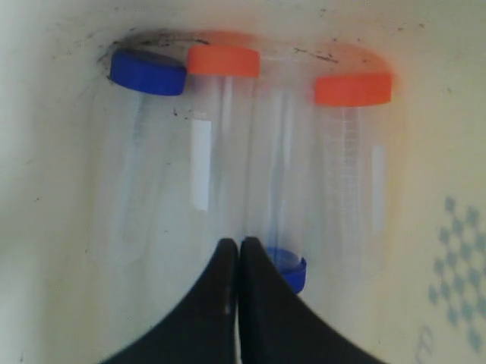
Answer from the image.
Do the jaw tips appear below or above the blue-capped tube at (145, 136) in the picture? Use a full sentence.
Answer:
In the picture, the jaw tips are below the blue-capped tube at (145, 136).
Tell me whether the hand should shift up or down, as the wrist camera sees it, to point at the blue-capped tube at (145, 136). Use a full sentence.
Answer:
In this camera frame, the fingers aim at the blue-capped tube at (145, 136) once they move up.
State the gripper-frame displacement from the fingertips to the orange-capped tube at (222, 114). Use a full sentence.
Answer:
The displacement from the fingertips to the orange-capped tube at (222, 114) in the end-effector frame is 0.9 cm left, 3.0 cm up and 9.2 cm forward.
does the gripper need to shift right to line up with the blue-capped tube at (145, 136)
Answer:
nope
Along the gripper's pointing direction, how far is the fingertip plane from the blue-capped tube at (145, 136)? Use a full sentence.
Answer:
The along-axis distance from the fingertips to the blue-capped tube at (145, 136) works out to 9.1 cm.
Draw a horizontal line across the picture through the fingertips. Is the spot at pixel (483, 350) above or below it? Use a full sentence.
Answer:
The spot at pixel (483, 350) appears below the fingertips in the picture.
